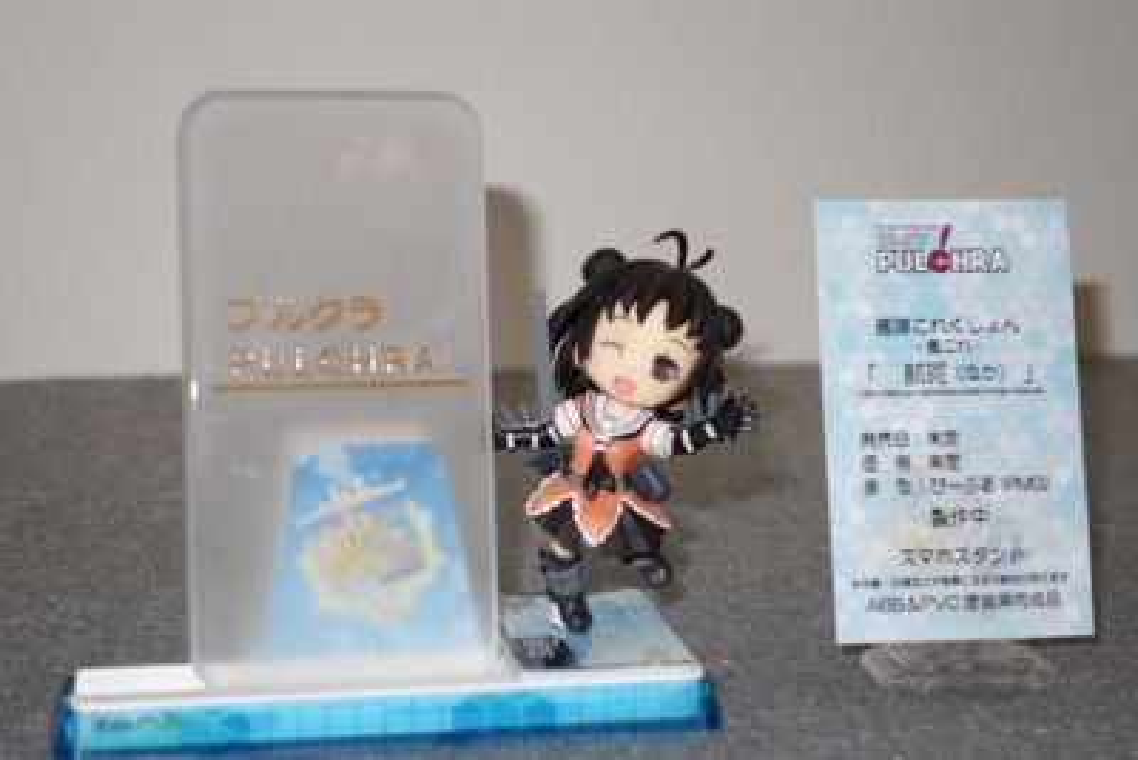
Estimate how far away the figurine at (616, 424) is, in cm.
55.7
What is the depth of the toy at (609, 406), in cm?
55.7
